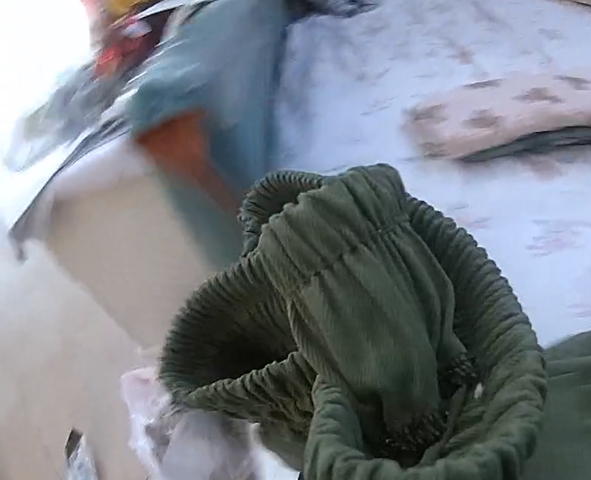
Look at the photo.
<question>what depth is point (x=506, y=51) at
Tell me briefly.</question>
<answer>The camera is separated from point (x=506, y=51) by 711 millimetres.</answer>
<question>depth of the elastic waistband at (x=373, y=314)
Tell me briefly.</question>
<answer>The distance from the camera to the elastic waistband at (x=373, y=314) is 89 millimetres.</answer>
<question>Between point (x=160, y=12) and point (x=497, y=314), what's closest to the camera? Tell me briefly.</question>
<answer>Checking point (x=160, y=12) against point (x=497, y=314), the one with less depth is point (x=497, y=314).</answer>
